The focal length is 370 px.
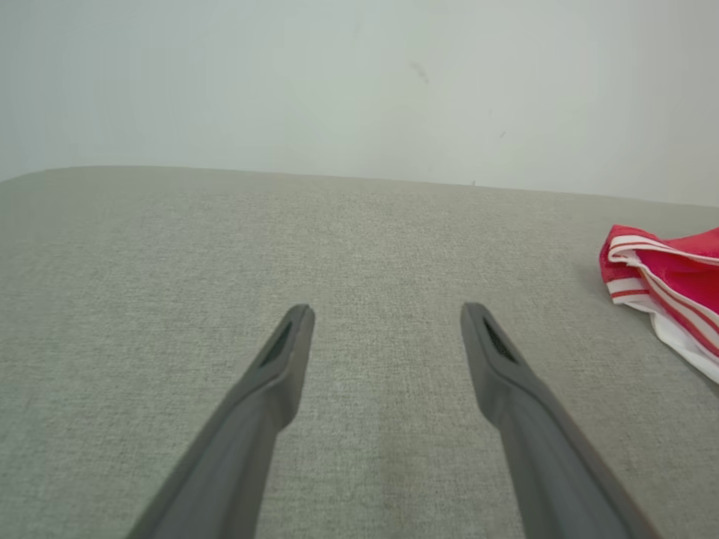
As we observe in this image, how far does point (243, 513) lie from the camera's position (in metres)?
0.062

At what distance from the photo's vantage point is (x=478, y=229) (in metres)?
0.300

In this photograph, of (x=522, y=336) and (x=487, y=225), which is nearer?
(x=522, y=336)

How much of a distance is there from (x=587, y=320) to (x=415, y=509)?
15.3 centimetres

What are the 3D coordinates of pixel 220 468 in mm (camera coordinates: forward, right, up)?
(61, -22, -32)

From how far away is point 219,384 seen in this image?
175 millimetres

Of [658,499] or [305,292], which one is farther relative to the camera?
[305,292]

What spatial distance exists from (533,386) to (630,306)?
21.2 centimetres

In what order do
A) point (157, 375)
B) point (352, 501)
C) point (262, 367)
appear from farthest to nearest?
point (157, 375), point (352, 501), point (262, 367)

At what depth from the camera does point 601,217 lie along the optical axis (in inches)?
12.81

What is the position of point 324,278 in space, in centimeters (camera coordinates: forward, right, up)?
(23.6, -2.3, -0.6)

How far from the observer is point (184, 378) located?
176mm

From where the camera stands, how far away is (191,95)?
1.778 feet

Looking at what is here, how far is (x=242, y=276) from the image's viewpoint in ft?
0.767

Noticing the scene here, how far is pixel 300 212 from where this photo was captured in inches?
12.18

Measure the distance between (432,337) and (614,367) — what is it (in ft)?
0.327

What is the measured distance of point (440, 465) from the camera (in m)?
0.152

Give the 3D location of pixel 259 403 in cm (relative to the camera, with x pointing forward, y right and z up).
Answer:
(7.1, -1.9, -2.6)

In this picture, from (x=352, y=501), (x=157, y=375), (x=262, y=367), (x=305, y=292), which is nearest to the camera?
(x=262, y=367)

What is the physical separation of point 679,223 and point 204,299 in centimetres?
40.8

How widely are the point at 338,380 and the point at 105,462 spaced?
9.7cm

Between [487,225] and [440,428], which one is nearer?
[440,428]

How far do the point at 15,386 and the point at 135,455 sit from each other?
74mm
